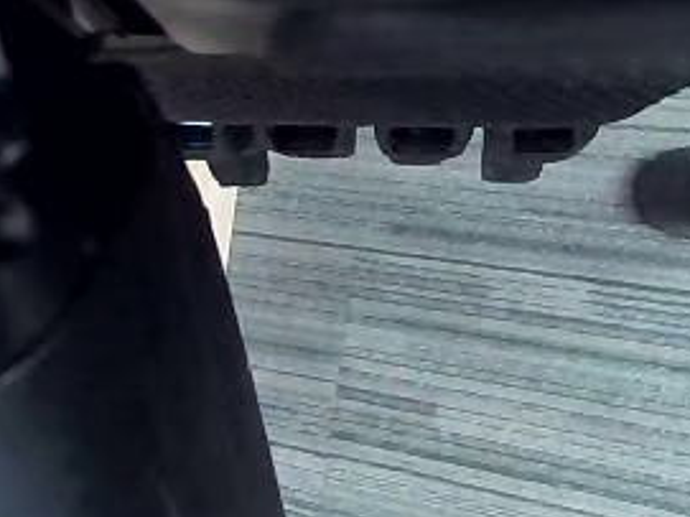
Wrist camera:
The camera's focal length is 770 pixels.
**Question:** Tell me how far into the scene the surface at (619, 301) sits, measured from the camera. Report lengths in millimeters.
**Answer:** 606 mm.

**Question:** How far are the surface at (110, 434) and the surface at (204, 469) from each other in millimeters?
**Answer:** 13 mm.

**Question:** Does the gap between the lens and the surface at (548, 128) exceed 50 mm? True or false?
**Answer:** True.

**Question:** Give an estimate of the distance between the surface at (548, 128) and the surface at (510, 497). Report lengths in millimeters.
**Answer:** 570 mm.

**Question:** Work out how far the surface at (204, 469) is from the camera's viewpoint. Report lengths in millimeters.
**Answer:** 62 mm.

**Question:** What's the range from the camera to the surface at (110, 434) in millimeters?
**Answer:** 51 mm.

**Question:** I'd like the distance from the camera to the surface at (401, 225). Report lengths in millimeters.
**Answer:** 665 mm.

